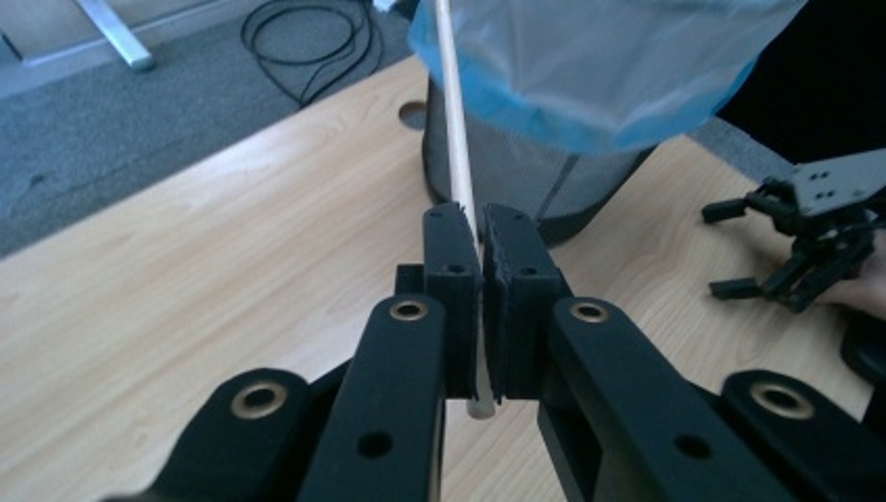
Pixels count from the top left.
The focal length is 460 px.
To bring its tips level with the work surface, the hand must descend 28.2 cm.
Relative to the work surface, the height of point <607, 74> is 22.7 cm.
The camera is 37.1 cm above the work surface.
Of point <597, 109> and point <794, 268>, point <794, 268> is lower.
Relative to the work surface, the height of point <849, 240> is 9.7 cm.
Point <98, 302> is 0.0 cm above the work surface.
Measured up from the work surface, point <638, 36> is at 24.9 cm.
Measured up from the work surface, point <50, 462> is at 0.0 cm.
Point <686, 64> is 23.3 cm above the work surface.
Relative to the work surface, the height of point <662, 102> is 21.0 cm.
